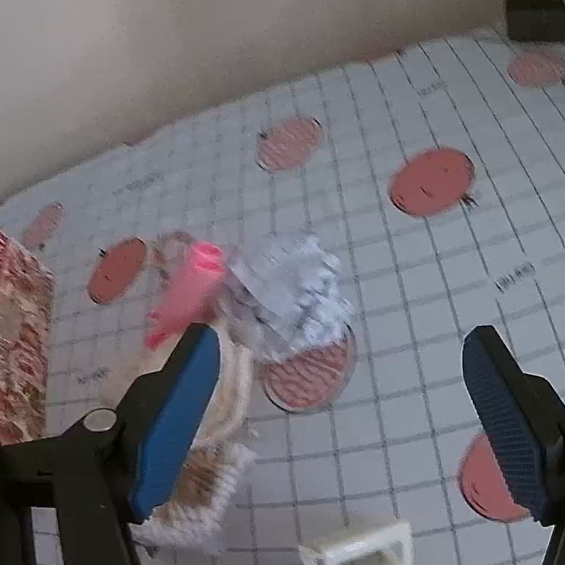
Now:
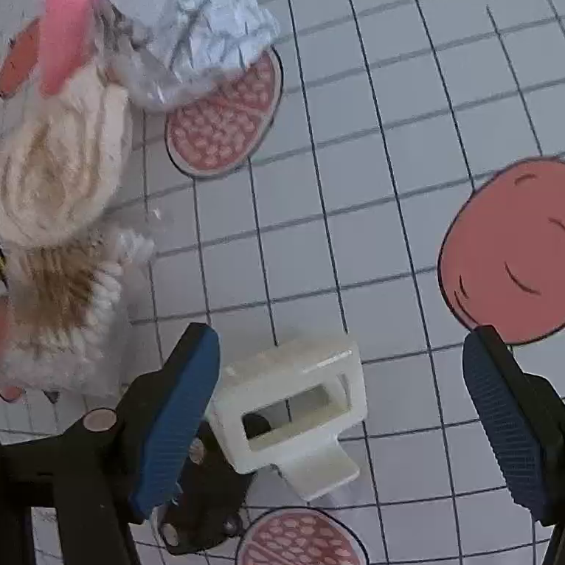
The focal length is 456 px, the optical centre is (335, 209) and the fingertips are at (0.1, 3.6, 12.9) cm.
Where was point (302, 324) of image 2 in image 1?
[365, 513]
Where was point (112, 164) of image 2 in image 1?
[243, 402]
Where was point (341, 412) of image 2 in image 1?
out of view
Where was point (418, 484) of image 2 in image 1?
out of view
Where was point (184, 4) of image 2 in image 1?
[301, 301]
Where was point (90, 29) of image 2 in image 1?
[218, 296]
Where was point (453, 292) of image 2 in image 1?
[469, 492]
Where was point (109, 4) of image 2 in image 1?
[239, 285]
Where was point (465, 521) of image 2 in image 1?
out of view
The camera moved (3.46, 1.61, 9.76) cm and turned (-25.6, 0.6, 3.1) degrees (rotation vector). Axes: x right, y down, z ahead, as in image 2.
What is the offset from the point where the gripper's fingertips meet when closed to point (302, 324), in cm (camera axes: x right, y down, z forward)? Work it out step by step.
Match in image 1: (365, 513)
Lens distortion: too large to triangulate
Depth ≈ 17.5 cm
Right of the camera = (x − centre x) × depth ÷ focal length = (302 − 335) × 17.5 ÷ 456 = -1.3 cm
Down from the camera = (y − centre y) × depth ÷ focal length = (324 − 209) × 17.5 ÷ 456 = 4.4 cm
From the fingertips = (right, down, depth) − fingertips = (-1.3, 4.4, 17.5) − (0.1, 3.6, 12.9) = (-1.4, 0.8, 4.6) cm
If I closed now, would that point be between the fingertips? no
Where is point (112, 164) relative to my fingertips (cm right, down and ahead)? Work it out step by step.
Match in image 1: (243, 402)
Lens distortion: too large to triangulate
Depth ≈ 16.1 cm
Right of the camera ≈ -8.6 cm
Down from the camera ≈ -1.8 cm
From the fingertips = (right, down, depth) − fingertips = (-8.6, -1.8, 16.1) − (0.1, 3.6, 12.9) = (-8.7, -5.4, 3.2) cm
If I closed now, would that point be between the fingertips? no
